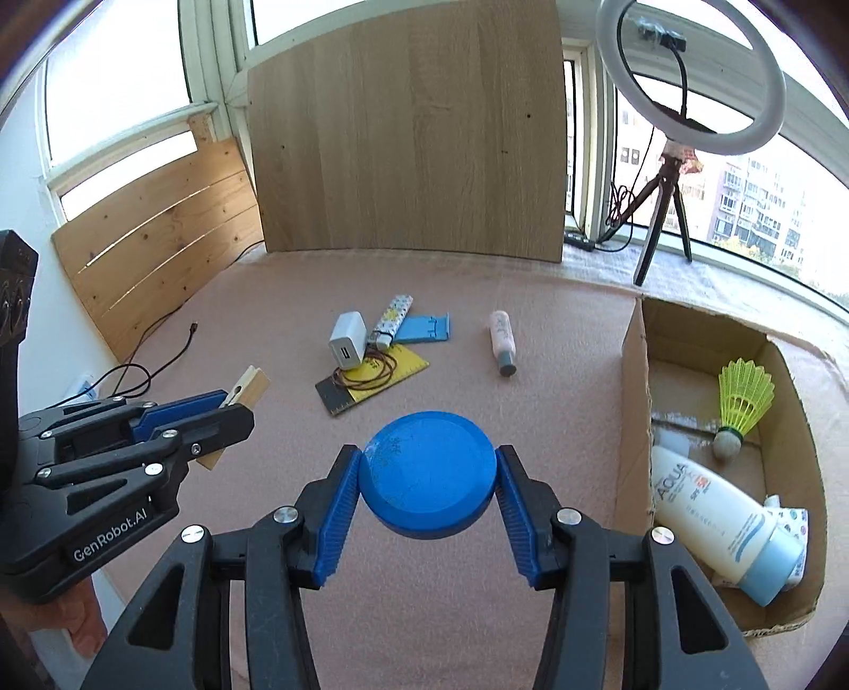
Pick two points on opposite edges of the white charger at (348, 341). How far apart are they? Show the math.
Real size ≈ 5.5 cm
Opposite edges: (346, 312), (350, 369)
Apparent size = √((350 − 346)² + (369 − 312)²) = 57 px
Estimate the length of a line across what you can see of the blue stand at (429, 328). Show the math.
Real size ≈ 5.4 cm
Opposite edges: (396, 330), (450, 327)
Apparent size = √((450 − 396)² + (330 − 327)²) = 54 px
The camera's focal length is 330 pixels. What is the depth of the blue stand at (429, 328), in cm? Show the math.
Depth = focal length × real size ÷ apparent size = 330 × 5.4 ÷ 54 = 33.0 cm
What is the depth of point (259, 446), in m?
0.25
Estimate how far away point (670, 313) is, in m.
0.23
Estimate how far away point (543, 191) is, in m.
0.37
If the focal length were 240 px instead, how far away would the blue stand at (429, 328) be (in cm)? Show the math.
Depth = focal length × real size ÷ apparent size = 240 × 5.4 ÷ 54 = 24.0 cm
